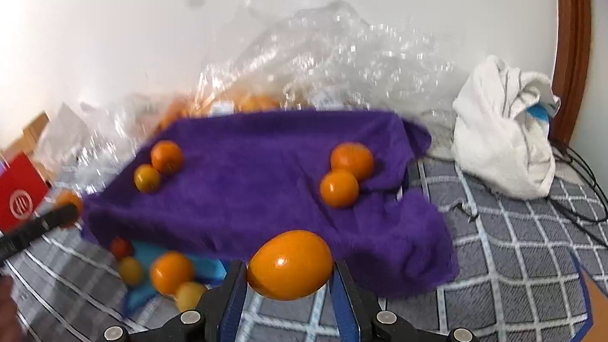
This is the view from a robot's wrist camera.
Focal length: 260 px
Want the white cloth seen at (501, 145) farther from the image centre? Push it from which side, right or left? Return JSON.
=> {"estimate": "left"}
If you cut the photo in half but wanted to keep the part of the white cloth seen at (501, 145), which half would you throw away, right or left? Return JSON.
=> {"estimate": "left"}
